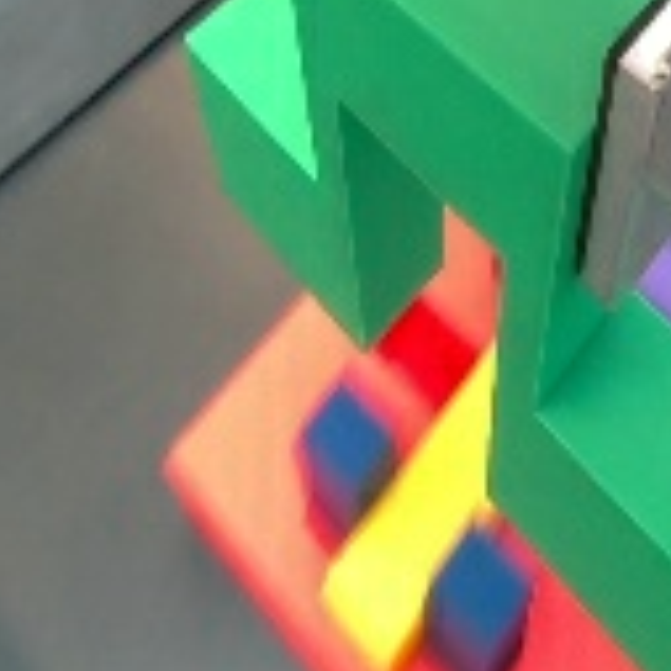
- the spot at column 615, row 13 depth from viewpoint: 12.0 centimeters
- the spot at column 636, row 134 distance from lens: 10.4 centimeters
- measured depth of the spot at column 324, row 140: 17.0 centimeters
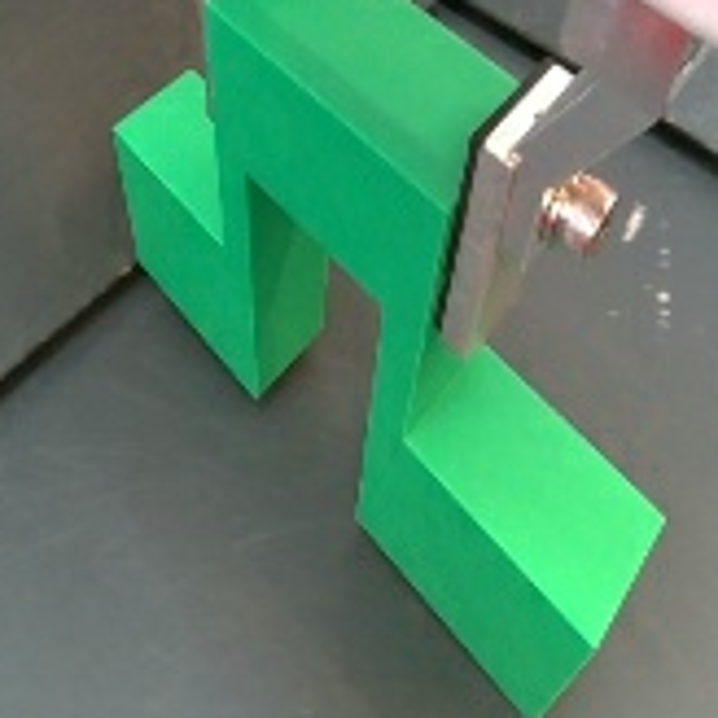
- the spot at column 715, row 216 depth from viewpoint: 26.5 centimeters
- the spot at column 326, row 19 distance from lens: 14.7 centimeters
- measured depth of the spot at column 269, row 615: 18.7 centimeters
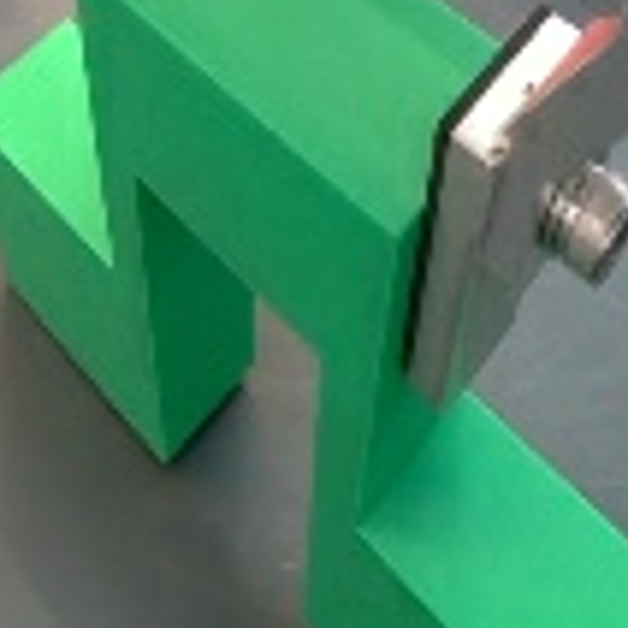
- the spot at column 506, row 287 depth from viewpoint: 12.8 centimeters
- the spot at column 133, row 115 distance from lens: 15.0 centimeters
- measured depth of the spot at column 399, row 275: 12.2 centimeters
